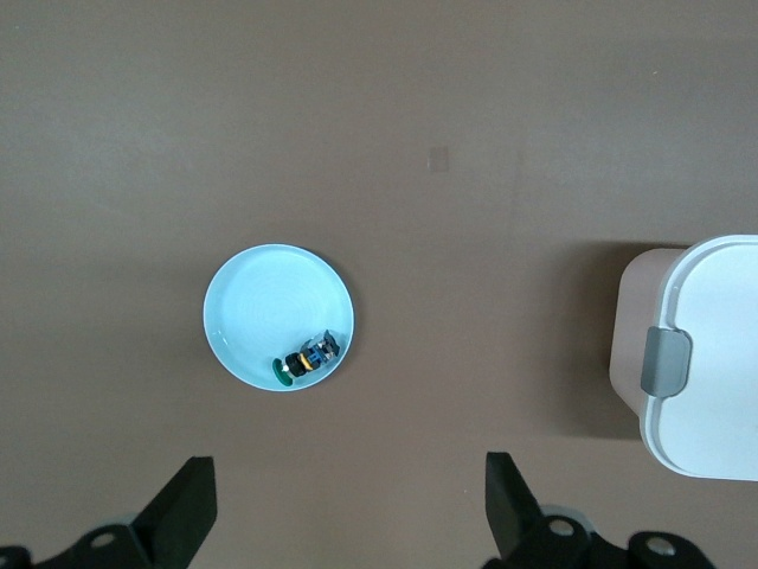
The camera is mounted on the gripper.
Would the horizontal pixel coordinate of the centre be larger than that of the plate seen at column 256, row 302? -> yes
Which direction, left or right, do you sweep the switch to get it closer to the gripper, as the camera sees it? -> right
